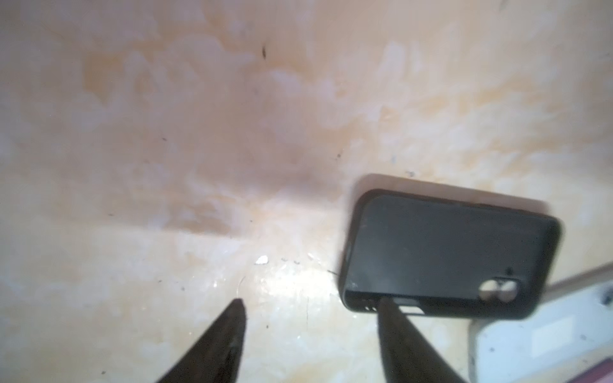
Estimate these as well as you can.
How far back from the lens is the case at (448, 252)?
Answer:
Close to 13.9 centimeters.
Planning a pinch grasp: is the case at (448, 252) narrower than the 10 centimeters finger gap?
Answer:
yes
